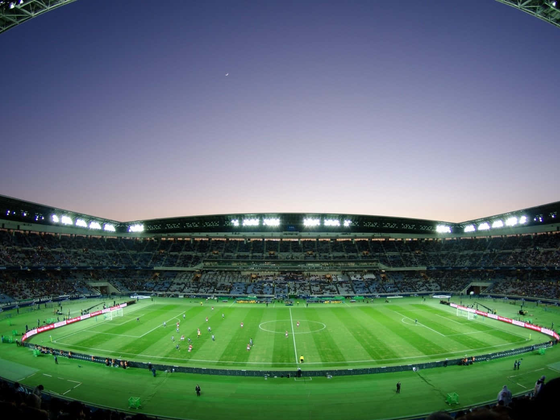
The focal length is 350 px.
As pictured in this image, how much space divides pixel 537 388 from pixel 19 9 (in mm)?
28977

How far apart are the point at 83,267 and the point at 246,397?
2591 inches

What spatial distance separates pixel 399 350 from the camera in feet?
118

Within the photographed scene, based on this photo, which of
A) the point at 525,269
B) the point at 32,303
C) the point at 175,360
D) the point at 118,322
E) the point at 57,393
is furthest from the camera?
the point at 525,269

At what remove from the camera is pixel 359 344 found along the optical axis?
127 feet

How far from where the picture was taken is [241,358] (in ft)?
113

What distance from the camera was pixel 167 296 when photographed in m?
77.0

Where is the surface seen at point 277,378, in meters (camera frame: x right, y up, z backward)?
(-0.16, -14.13, -29.25)

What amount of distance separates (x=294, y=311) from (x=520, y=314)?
113 ft

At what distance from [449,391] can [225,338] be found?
82.0 ft

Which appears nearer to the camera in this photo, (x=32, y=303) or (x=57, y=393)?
(x=57, y=393)

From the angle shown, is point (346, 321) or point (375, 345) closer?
point (375, 345)

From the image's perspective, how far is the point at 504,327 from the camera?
145ft

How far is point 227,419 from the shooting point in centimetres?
2257

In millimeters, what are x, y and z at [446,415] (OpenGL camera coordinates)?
(1171, -1444, -2417)

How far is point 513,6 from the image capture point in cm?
2005

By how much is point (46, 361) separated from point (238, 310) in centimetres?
3172

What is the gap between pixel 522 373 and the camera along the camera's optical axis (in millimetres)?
28743

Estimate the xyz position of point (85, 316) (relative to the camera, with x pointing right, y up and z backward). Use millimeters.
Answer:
(-28606, -15645, -52279)

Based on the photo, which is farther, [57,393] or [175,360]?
[175,360]

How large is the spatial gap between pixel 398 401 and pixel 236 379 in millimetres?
12904

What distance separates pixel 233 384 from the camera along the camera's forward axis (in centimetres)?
2812

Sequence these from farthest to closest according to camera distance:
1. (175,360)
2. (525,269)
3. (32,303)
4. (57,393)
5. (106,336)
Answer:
(525,269) → (32,303) → (106,336) → (175,360) → (57,393)
